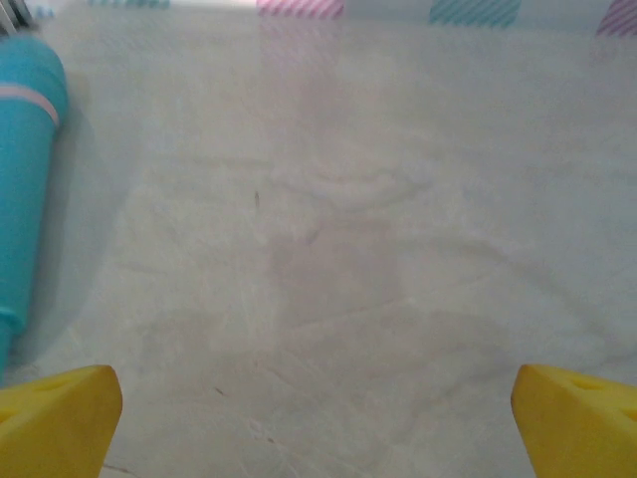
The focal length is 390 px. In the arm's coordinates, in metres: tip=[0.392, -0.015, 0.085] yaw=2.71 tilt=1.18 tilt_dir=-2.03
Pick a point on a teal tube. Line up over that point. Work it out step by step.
Teal tube: pixel (34, 97)
Where the gripper would land: (305, 457)
Error right in the image ≈ -0.158 m
Error up in the image ≈ 0.176 m
Image right, in the arm's axes = (cos(yaw), sin(yaw)) = (cos(2.71), sin(2.71)) = (-0.908, 0.418)
Image up, in the arm's axes = (-sin(yaw), cos(yaw)) = (-0.418, -0.908)
Move = error right × image right + error up × image up = -0.158 × (-0.908, 0.418) + 0.176 × (-0.418, -0.908) = (0.070, -0.226) m
Target = tip + move = (0.392, -0.015) + (0.070, -0.226) = (0.462, -0.241) m
Distance to move = √(0.070² + (-0.226)²) = 0.237 m
Already lined up (within 0.02 m)? 0.237 ≥ 0.02, so no
